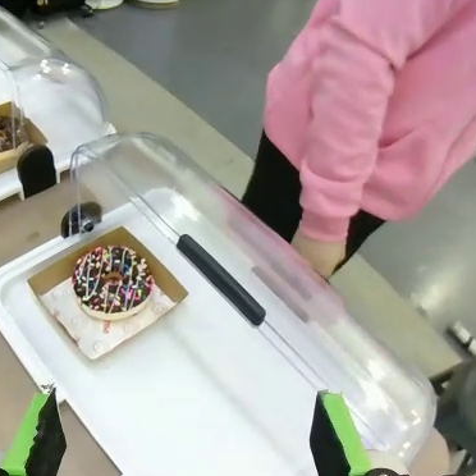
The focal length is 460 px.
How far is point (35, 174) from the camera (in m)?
0.61
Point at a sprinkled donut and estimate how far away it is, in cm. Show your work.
Position in the image: (113, 283)
Edge pixels: (79, 299), (147, 264)
Size in the image = √((147 − 79)² + (299 − 264)²) = 76 px
Actual size ≈ 9.0 cm
Depth = focal length × actual size / size in the image = 460 × 9.0 / 76 = 54.5 cm
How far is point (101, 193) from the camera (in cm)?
57.5
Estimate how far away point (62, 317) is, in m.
0.51
